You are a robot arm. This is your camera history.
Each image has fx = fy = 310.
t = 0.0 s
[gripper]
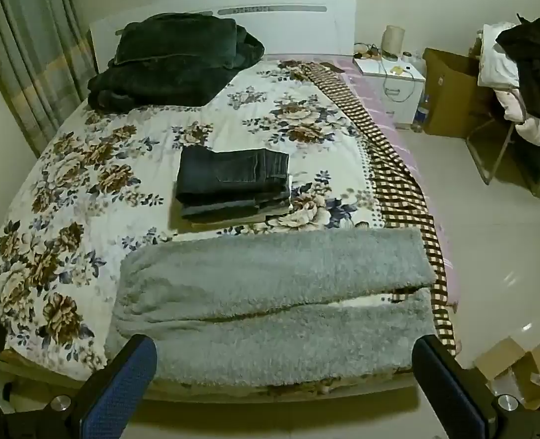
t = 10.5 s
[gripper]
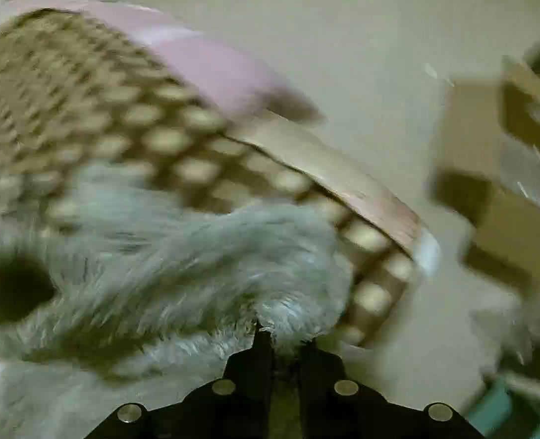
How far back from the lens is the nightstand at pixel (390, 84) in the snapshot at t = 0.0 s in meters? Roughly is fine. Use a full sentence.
The nightstand at pixel (390, 84) in the snapshot at t = 0.0 s lies at roughly 1.8 m from the camera.

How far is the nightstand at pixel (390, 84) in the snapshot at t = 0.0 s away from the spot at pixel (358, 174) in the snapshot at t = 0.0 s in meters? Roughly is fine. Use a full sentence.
The distance separating the nightstand at pixel (390, 84) in the snapshot at t = 0.0 s and the spot at pixel (358, 174) in the snapshot at t = 0.0 s is roughly 1.2 m.

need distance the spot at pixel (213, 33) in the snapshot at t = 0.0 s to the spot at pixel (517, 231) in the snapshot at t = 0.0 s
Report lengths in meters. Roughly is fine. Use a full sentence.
A string stretched from the spot at pixel (213, 33) in the snapshot at t = 0.0 s to the spot at pixel (517, 231) in the snapshot at t = 0.0 s would measure 2.3 m.

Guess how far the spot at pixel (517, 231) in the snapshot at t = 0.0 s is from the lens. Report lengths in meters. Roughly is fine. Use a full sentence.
Along the camera's viewing axis, the spot at pixel (517, 231) in the snapshot at t = 0.0 s is 1.5 m out.

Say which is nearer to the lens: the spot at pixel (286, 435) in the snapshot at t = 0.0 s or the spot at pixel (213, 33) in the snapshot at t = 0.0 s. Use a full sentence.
In the depth comparison of the spot at pixel (286, 435) in the snapshot at t = 0.0 s and the spot at pixel (213, 33) in the snapshot at t = 0.0 s, the closer one is the spot at pixel (286, 435) in the snapshot at t = 0.0 s.

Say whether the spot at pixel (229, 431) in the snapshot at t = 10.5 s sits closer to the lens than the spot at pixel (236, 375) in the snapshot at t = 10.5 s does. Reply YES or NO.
YES

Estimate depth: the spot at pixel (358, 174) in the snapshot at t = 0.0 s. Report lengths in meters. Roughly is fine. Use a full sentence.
Looking through the camera, the spot at pixel (358, 174) in the snapshot at t = 0.0 s is about 1.0 m away.

